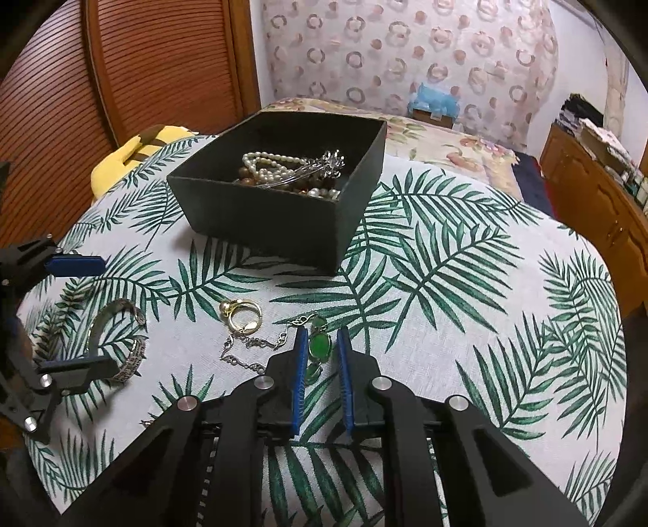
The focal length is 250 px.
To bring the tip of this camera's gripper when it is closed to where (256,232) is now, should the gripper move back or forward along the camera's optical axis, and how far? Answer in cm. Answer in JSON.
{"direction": "forward", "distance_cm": 2.3}

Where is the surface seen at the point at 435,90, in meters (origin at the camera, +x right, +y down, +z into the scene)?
(0.841, -1.362, 1.346)

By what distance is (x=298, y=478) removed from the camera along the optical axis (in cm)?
8.8

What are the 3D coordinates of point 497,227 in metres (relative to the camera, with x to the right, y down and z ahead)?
(0.154, -0.041, 0.179)

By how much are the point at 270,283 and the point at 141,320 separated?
10.1cm

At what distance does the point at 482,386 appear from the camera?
10.8 cm

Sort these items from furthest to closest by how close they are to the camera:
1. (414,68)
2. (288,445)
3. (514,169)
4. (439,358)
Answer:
(414,68)
(514,169)
(439,358)
(288,445)

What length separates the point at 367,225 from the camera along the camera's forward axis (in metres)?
0.182

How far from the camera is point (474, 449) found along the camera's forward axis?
45 millimetres

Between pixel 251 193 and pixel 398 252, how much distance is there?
10.3cm

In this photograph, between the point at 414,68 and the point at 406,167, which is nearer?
the point at 406,167

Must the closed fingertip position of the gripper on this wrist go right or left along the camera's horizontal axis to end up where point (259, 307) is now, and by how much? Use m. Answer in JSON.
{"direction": "left", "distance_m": 0.038}

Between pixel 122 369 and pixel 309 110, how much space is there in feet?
4.341

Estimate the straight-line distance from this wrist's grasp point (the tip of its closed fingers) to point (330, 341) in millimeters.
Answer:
3

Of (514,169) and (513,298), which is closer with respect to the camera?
(513,298)

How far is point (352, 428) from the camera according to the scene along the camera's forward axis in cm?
6.5

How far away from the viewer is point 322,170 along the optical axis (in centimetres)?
17.4

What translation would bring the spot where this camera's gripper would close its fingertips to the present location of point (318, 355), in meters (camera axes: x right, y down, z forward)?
(-0.003, 0.006, -0.003)

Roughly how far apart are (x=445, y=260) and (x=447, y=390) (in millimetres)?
89

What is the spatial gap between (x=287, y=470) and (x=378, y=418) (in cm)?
6.4

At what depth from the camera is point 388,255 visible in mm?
164

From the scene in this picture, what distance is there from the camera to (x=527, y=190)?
71.1 cm

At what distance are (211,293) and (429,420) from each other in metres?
0.142

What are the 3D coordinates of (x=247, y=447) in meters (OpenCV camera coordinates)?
(-0.020, 0.045, 0.051)

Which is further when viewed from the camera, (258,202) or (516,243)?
(516,243)

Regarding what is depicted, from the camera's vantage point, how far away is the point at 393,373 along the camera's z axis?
0.119 metres

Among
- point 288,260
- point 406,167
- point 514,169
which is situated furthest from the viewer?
point 514,169
